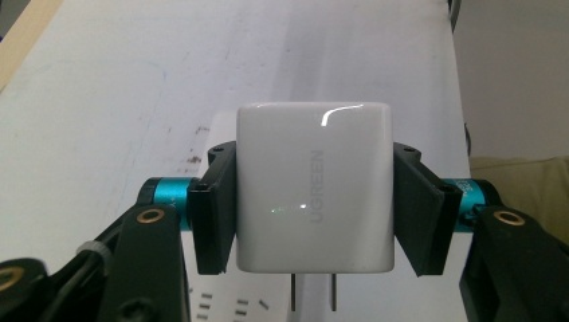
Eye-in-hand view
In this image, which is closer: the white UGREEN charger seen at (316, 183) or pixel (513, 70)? white UGREEN charger seen at (316, 183)
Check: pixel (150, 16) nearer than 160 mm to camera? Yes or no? No.
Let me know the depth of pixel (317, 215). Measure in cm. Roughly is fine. 8
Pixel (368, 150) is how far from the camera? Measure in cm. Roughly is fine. 8
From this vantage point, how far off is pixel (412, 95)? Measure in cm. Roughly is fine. 28
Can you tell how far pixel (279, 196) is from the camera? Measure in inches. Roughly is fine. 3
